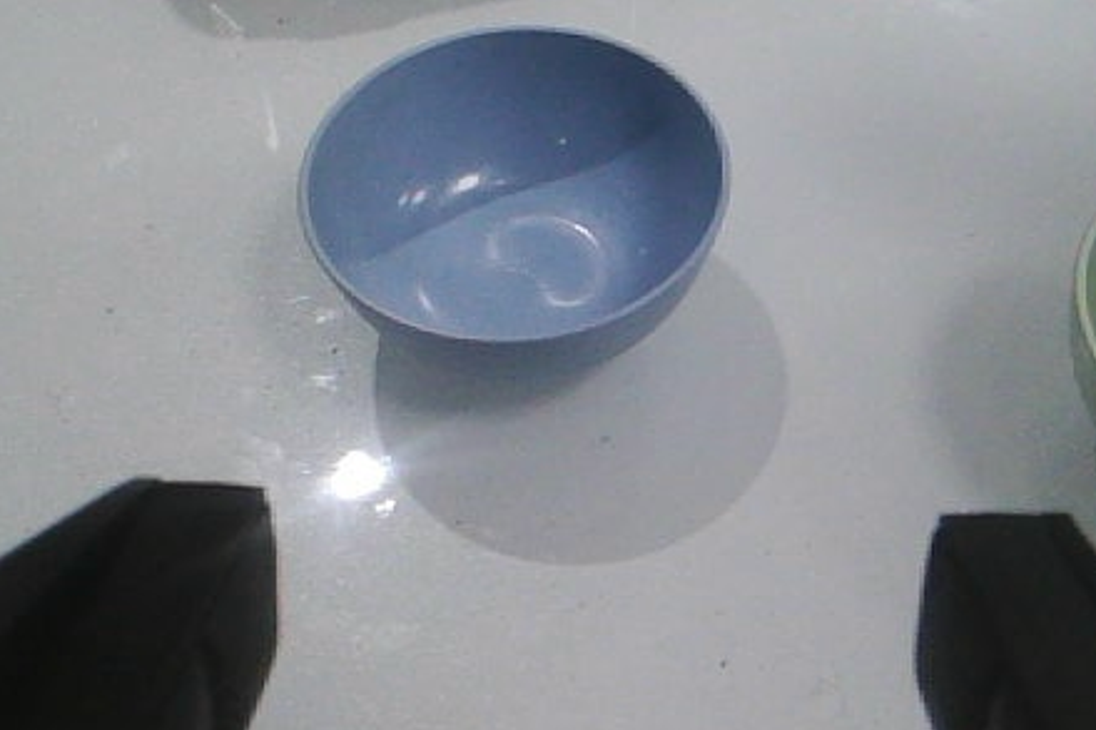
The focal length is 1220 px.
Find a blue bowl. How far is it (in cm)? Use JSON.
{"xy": [511, 195], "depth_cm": 44.2}
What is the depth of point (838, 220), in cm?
44.1
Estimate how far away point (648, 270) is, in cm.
41.2
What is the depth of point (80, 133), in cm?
47.5
